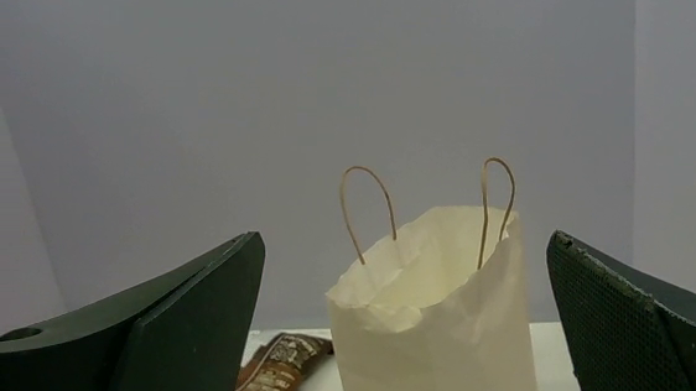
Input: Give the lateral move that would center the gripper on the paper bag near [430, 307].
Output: right: 23 mm
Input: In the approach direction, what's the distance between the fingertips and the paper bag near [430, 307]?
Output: about 103 mm
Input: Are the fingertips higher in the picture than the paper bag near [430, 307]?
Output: yes
